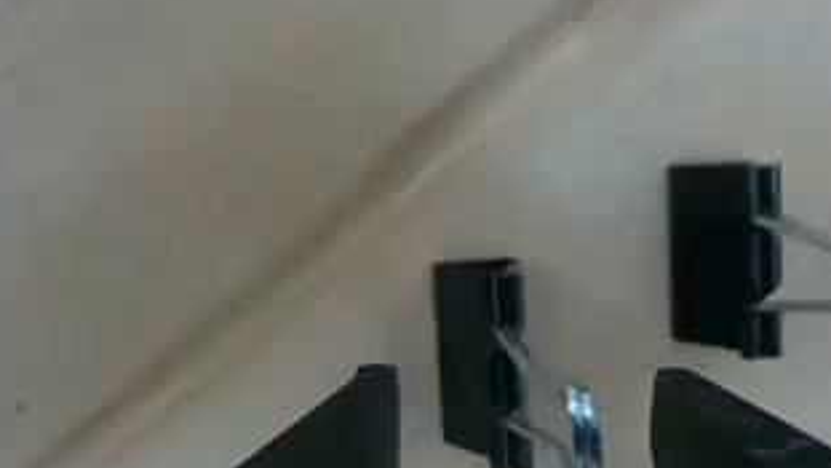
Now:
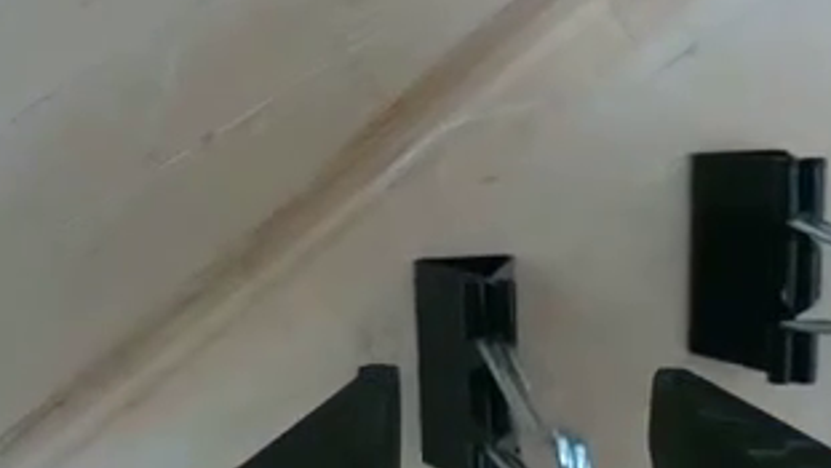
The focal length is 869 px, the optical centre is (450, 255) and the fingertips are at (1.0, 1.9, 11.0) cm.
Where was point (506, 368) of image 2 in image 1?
[518, 347]
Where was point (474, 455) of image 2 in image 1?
[490, 432]
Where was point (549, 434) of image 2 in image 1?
[558, 388]
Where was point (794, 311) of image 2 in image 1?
[761, 295]
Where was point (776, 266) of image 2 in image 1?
[743, 258]
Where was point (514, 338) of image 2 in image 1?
[522, 324]
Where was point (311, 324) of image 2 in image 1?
[345, 321]
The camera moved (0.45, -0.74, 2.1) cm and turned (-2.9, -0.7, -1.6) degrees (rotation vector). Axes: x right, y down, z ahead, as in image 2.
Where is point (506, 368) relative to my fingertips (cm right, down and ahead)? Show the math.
In image 1: (518, 347)
Lens distortion: small
Without the rotation = (518, 347) rotated by (2.9, 0.7, 1.6) degrees = (526, 305)
Parallax in y = 305 − 368 = -63 px
Pixels from centre = 305 − 255 = 50 px
Depth = (focal length × move down − pixels from centre × move ahead) / parallax = (869 × (-0.74) − 50 × 2.1) / (-63) = (-643.06 − 105) / (-63) = -748.06 / (-63) = 11.9 cm
Right of the camera = (x − centre x) × depth / focal length = (506 − 450) × 11.9 / 869 = 0.8 cm
Down from the camera = (y − centre y) × depth / focal length = (368 − 255) × 11.9 / 869 = 1.5 cm
From the fingertips = (right, down, depth) − fingertips = (0.8, 1.5, 11.9) − (1.0, 1.9, 11.0) = (-0.2, -0.4, 0.9) cm
Between the fingers? maybe
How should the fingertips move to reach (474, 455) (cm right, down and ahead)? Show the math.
In image 1: (490, 432)
Lens distortion: small
Without the rotation = (490, 432) rotated by (2.9, 0.7, 1.6) degrees = (496, 388)
Parallax in y = 388 − 455 = -67 px
Pixels from centre = 388 − 255 = 133 px
Depth = (focal length × move down − pixels from centre × move ahead) / parallax = (869 × (-0.74) − 133 × 2.1) / (-67) = (-643.06 − 279.3) / (-67) = -922.36 / (-67) = 13.8 cm
Right of the camera = (x − centre x) × depth / focal length = (474 − 450) × 13.8 / 869 = 0.4 cm
Down from the camera = (y − centre y) × depth / focal length = (455 − 255) × 13.8 / 869 = 3.2 cm
From the fingertips = (right, down, depth) − fingertips = (0.4, 3.2, 13.8) − (1.0, 1.9, 11.0) = (-0.6, 1.3, 2.8) cm
Between the fingers? no
